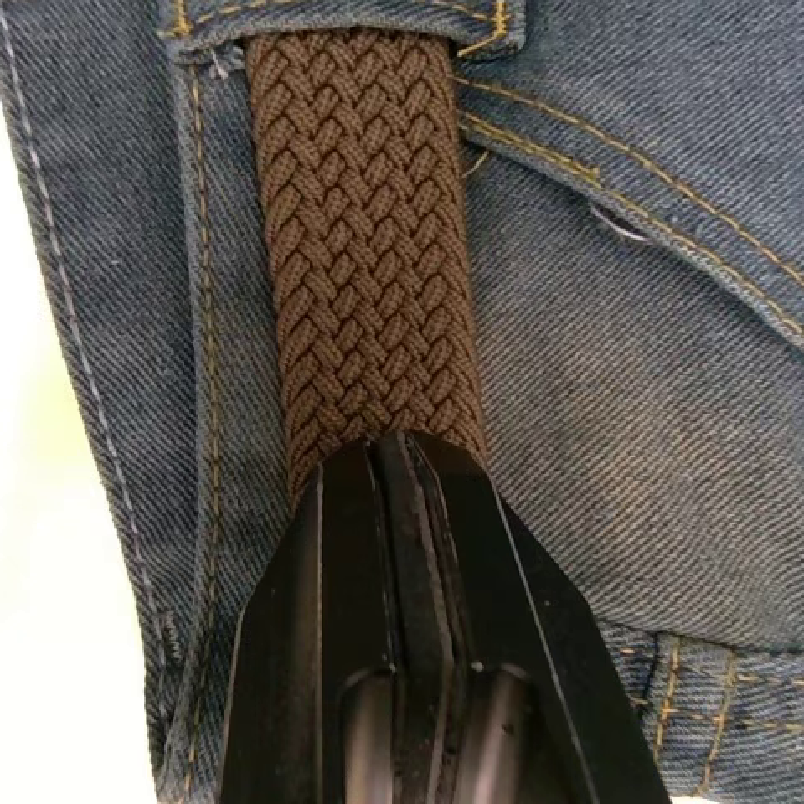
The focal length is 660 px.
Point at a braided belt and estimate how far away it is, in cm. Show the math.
Location: (369, 253)
Opposite edges: (269, 265), (464, 245)
Span in the image = √((464 - 269)² + (265 - 245)²) = 196 px
Real span ≈ 2.7 cm
Distance from the camera = focal length · real span / span in the image = 660 · 2.7 / 196 = 9.1 cm
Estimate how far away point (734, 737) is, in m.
0.10
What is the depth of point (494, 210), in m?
0.10
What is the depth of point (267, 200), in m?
0.09
